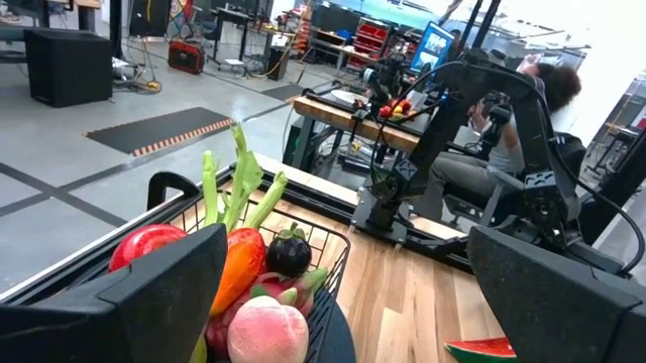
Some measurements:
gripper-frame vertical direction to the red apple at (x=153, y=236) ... down
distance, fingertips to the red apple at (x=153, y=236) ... 261 millimetres
